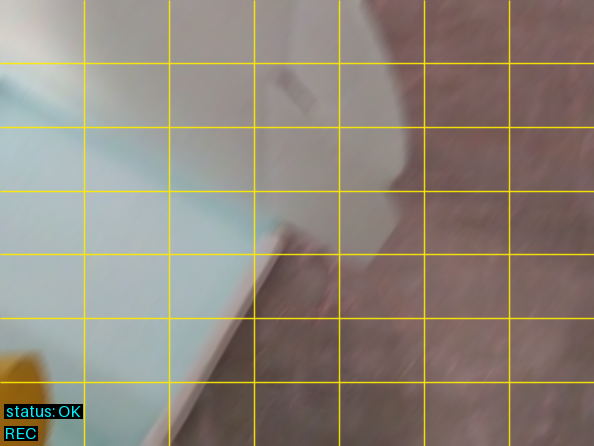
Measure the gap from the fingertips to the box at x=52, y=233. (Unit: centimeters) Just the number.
19.1

